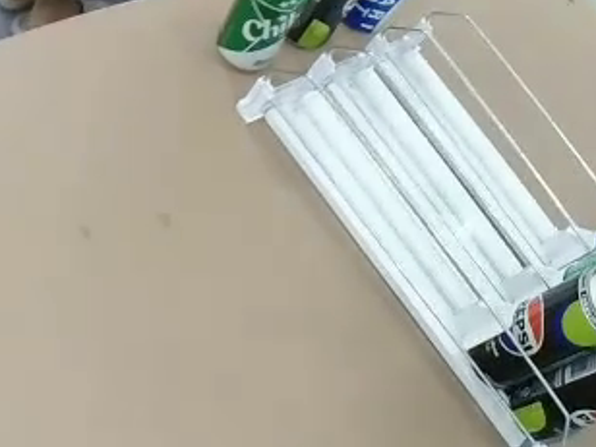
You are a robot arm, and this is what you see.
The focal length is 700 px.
Of the surface at 478,250 and the surface at 105,211, the one sitting further away is the surface at 478,250.
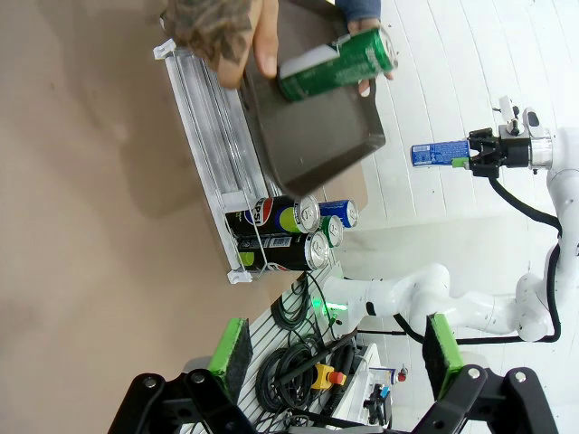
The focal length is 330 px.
Of the surface at 205,121 and the surface at 451,223, the one sitting further away is the surface at 451,223.
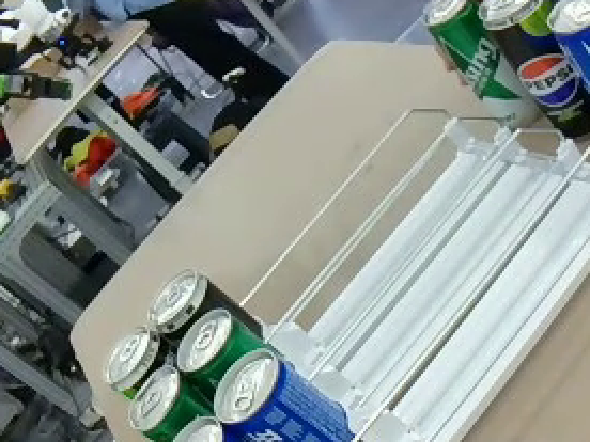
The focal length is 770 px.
Of the surface at 396,197 and the surface at 524,221, the one sitting further away is the surface at 396,197.
